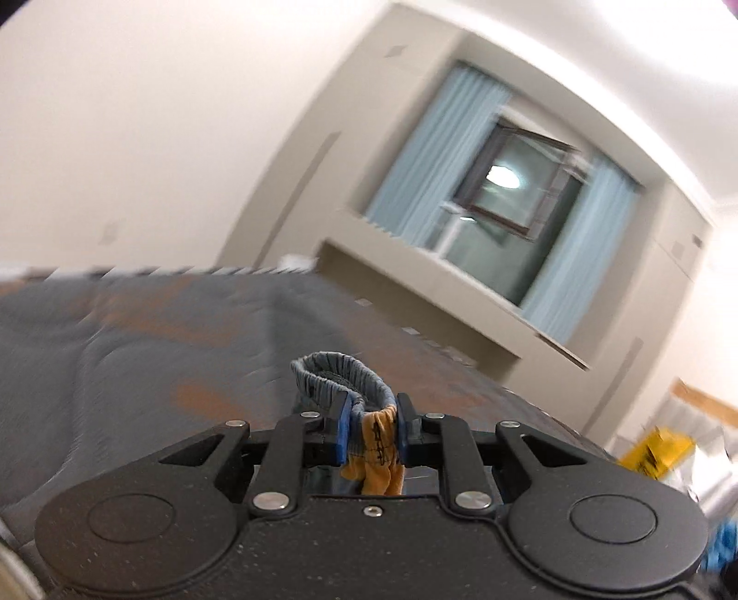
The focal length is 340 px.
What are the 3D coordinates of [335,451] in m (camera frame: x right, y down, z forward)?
(-0.012, 0.040, 0.099)

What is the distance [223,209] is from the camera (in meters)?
1.776

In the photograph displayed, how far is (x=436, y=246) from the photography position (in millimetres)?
2564

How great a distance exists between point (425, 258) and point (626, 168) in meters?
1.966

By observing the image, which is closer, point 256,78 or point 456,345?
point 256,78

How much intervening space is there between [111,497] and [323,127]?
2.175 m

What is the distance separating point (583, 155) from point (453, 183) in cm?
120.9

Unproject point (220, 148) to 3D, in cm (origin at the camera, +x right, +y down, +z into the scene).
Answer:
(-76.7, -84.6, 144.7)

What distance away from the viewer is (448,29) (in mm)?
1677

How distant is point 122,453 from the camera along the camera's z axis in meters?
0.176

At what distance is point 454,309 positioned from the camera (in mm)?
1937

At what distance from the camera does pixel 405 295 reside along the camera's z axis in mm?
2256

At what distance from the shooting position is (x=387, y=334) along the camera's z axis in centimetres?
112.4

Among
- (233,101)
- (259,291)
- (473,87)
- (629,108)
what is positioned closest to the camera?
(259,291)

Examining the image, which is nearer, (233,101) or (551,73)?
(233,101)

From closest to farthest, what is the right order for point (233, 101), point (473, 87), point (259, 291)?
point (259, 291)
point (233, 101)
point (473, 87)

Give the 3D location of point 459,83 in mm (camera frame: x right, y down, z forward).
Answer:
(654, -1815, 2154)

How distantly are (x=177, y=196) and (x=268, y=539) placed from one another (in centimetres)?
173.0

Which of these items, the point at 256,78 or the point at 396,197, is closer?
the point at 256,78

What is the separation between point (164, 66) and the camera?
84.4cm

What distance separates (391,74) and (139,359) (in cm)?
219.3

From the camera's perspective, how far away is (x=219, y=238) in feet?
6.256

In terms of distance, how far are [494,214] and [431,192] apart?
1.601ft
